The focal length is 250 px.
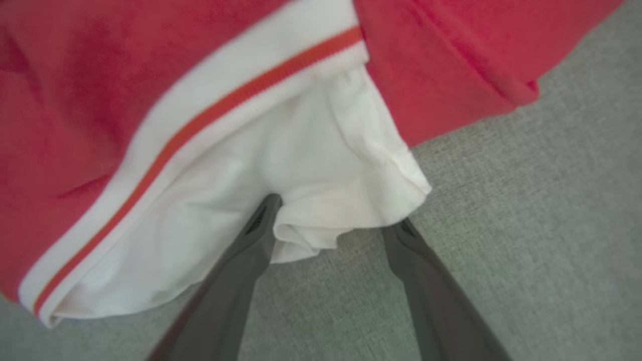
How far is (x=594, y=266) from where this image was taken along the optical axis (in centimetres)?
8.6

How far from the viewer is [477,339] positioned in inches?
2.08

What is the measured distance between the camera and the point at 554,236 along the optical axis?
89mm

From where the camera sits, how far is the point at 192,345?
5.4cm

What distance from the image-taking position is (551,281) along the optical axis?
0.088 metres

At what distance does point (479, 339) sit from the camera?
53 millimetres
